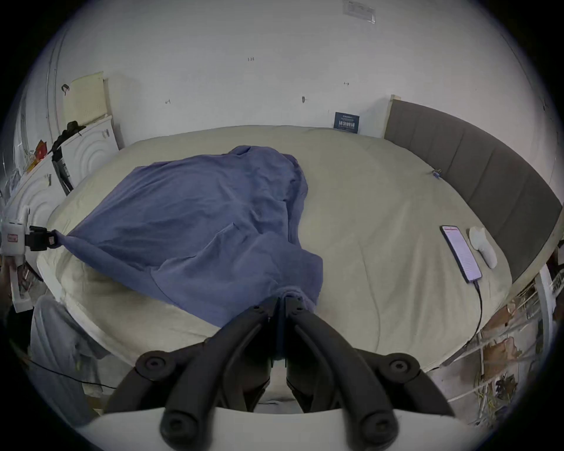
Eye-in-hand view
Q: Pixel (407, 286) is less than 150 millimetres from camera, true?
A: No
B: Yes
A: A
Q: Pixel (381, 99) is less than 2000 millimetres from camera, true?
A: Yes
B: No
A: A
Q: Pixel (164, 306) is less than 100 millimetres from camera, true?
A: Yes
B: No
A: B
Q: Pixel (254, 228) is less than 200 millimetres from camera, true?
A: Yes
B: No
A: B
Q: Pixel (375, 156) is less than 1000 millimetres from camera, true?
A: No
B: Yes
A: B
